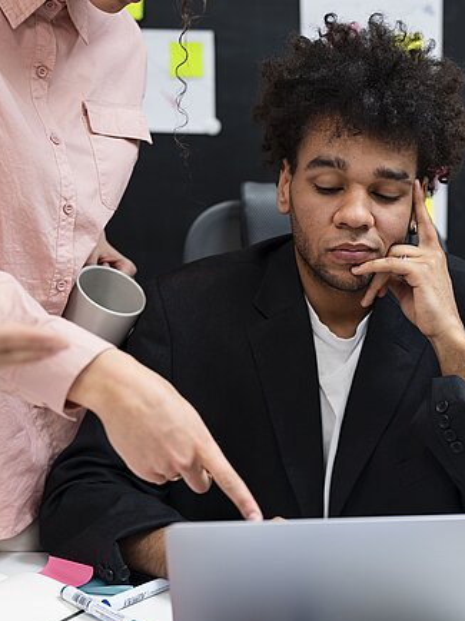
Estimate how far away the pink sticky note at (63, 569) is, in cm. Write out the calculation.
Opposite edges: (43, 566), (91, 579)
True size ≈ 6.7 cm
Apparent size = √((91 - 43)² + (579 - 566)²) = 50 px
Focal length ≈ 1030 px
Distance = focal length × true size / apparent size = 1030 × 6.7 / 50 = 138.0 cm
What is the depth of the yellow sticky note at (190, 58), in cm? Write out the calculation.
Opposite edges: (187, 42), (186, 78)
True size ≈ 8.6 cm
Apparent size = √((187 - 186)² + (78 - 42)²) = 36 px
Distance = focal length × true size / apparent size = 1030 × 8.6 / 36 = 246.1 cm
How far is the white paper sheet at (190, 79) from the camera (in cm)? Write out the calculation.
Opposite edges: (180, 30), (180, 134)
True size ≈ 24.5 cm
Apparent size = 134 - 30 = 104 px
Distance = focal length × true size / apparent size = 1030 × 24.5 / 104 = 242.6 cm
